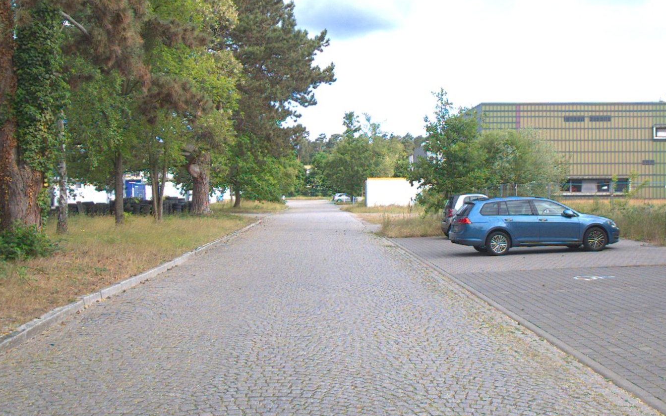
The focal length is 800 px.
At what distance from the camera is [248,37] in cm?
3689

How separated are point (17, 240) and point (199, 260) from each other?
280 inches

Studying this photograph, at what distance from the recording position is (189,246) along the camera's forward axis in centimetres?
2260

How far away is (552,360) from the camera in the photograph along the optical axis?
7963mm

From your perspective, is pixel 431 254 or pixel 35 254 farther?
pixel 431 254

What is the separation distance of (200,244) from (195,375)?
1754 cm

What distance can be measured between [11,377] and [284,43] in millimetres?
29384

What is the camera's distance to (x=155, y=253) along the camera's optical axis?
19.3 meters

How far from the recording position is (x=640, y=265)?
17170 millimetres

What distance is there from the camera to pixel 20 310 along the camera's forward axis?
10.3 meters

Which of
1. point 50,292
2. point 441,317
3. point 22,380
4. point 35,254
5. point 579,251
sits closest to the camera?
point 22,380

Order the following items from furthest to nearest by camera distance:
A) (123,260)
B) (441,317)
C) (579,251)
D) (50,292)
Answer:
(579,251)
(123,260)
(50,292)
(441,317)

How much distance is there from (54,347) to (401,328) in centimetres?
396

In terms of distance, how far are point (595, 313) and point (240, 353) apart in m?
5.56

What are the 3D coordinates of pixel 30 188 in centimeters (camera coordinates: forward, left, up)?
(1536, 581, 36)

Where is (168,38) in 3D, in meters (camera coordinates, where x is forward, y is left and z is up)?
(19.86, 4.09, 4.04)

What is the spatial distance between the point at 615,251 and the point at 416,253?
210 inches

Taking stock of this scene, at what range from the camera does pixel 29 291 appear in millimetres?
11251

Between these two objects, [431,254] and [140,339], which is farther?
[431,254]

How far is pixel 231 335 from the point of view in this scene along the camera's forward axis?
905 centimetres

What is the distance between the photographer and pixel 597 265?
1742cm

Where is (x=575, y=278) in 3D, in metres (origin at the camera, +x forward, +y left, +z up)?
(15.39, -4.66, -1.29)

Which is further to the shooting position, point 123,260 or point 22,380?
point 123,260
